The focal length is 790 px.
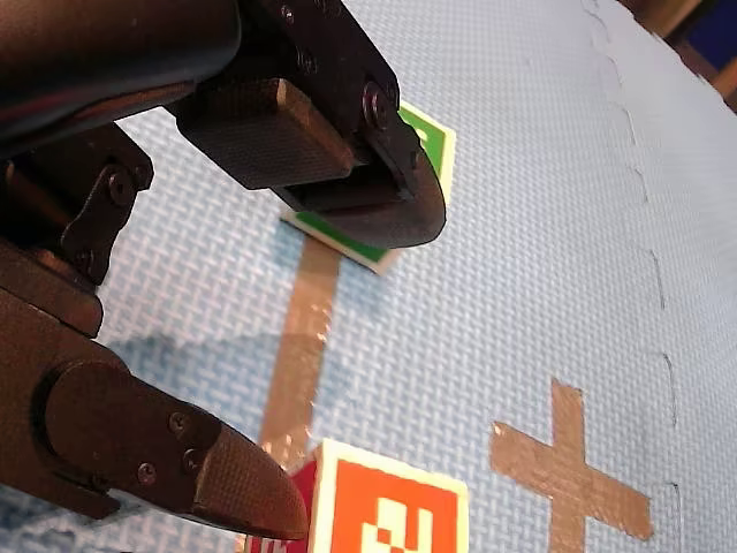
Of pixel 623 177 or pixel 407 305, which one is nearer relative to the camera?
pixel 407 305

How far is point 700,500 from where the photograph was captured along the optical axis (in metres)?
0.248

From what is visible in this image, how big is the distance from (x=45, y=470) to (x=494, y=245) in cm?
19.2

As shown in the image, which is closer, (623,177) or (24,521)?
(24,521)

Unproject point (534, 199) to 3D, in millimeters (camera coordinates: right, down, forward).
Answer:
(78, -43, 280)

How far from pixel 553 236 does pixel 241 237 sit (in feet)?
0.423

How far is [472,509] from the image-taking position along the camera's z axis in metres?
0.194

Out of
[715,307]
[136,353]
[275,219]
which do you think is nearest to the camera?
[136,353]

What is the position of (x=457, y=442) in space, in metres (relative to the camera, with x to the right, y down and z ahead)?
(0.035, 0.034, 0.202)

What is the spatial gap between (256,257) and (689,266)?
224 mm

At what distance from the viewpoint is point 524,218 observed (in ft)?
0.886

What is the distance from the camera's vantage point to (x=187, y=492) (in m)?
0.103

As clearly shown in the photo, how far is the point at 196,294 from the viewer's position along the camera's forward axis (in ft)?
0.603

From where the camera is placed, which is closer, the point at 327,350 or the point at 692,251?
the point at 327,350

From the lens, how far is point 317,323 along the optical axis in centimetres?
19.8

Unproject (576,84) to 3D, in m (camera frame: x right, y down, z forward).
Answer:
(0.126, -0.116, 0.357)

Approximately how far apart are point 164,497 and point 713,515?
229 millimetres

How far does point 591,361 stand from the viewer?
24.9 centimetres

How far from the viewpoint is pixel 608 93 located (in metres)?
0.374

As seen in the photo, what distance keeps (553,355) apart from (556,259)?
0.142ft

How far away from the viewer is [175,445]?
0.337 feet

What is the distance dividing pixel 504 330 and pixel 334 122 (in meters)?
0.135

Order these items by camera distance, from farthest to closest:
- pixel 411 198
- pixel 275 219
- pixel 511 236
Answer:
pixel 511 236, pixel 275 219, pixel 411 198
